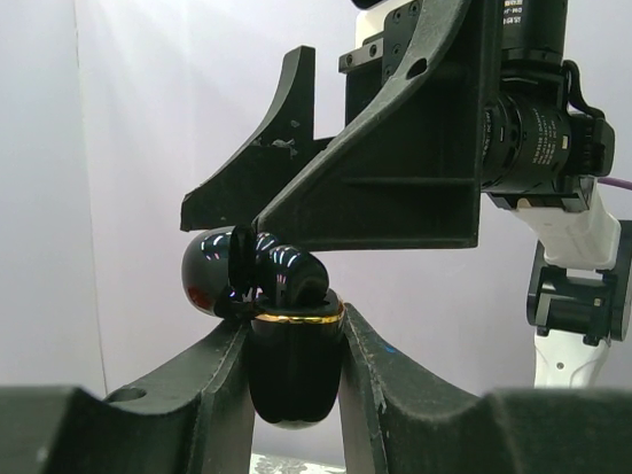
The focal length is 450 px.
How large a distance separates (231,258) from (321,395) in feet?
0.134

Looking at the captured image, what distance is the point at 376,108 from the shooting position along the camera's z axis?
0.518ft

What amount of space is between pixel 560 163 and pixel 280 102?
0.543ft

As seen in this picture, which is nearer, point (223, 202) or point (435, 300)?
point (223, 202)

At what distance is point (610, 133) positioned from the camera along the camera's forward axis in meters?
0.289

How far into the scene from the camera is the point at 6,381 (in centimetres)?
73.3

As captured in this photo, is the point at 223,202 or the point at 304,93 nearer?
the point at 223,202

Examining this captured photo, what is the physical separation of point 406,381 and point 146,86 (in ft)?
2.876

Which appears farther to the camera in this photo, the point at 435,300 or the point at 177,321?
the point at 177,321

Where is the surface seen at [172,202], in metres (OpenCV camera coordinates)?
(-0.272, -0.065, 0.847)

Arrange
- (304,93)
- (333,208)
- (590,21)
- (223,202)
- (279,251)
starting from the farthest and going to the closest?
1. (590,21)
2. (304,93)
3. (223,202)
4. (333,208)
5. (279,251)

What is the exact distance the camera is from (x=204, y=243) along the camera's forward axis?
0.100 meters

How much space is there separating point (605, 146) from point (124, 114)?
2.654 ft

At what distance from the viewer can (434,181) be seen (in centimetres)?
16.3

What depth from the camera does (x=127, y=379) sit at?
92.8cm

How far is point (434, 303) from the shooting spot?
0.735 meters

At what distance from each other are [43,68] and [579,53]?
881 mm

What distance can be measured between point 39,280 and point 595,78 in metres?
0.957

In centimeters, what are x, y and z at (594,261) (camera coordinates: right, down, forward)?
(27.1, 2.4, 44.1)

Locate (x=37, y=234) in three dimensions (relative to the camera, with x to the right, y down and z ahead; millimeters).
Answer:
(-506, -4, 795)

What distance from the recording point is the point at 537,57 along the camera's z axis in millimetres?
246

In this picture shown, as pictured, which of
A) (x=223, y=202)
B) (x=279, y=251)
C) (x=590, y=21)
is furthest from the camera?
(x=590, y=21)

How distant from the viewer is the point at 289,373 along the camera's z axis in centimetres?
10.6
